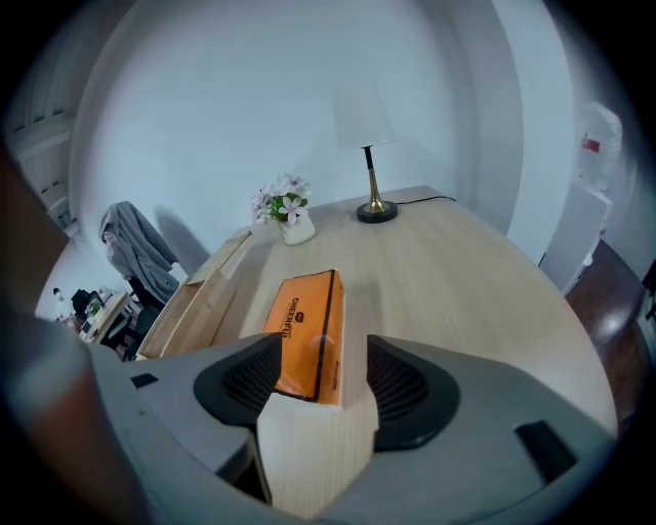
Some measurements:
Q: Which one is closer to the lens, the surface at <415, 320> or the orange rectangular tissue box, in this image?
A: the orange rectangular tissue box
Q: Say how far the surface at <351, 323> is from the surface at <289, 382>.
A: 12.6 cm
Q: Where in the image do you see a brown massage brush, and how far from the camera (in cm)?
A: not found
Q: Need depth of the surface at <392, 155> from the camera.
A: 56.6 cm
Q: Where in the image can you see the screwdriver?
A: can't see any screwdriver
